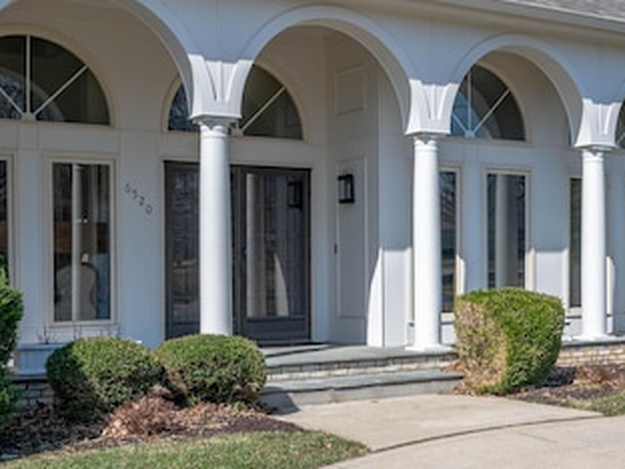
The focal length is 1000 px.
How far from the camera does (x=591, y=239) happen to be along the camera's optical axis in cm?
1235

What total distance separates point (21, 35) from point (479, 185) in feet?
19.1

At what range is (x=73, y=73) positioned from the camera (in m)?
11.6

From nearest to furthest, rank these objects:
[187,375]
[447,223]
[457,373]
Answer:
[187,375], [457,373], [447,223]

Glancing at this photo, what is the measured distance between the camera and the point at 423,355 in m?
11.0

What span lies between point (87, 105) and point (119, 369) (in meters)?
4.30

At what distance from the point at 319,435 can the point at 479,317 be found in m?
3.07

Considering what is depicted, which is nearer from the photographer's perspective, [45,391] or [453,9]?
[45,391]

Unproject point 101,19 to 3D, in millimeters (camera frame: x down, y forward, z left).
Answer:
(-2428, 11584, 2369)

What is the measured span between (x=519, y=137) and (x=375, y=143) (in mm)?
2479

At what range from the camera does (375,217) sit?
12.2m

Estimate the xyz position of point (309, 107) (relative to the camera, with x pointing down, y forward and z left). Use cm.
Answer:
(-164, 1299, 3)

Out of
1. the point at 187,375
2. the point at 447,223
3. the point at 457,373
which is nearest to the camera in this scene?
the point at 187,375

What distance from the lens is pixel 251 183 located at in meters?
12.7

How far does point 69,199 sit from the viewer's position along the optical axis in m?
11.4

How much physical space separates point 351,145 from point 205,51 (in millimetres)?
3057

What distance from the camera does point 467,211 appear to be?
1283 cm

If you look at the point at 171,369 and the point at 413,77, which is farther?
the point at 413,77

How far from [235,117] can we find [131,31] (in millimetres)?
2426

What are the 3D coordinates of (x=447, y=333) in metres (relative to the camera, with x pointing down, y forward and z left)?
(1.26, 12.54, -1.72)

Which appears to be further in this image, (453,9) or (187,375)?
(453,9)

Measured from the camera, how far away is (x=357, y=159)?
12495mm

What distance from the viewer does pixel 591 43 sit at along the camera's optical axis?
1253 cm
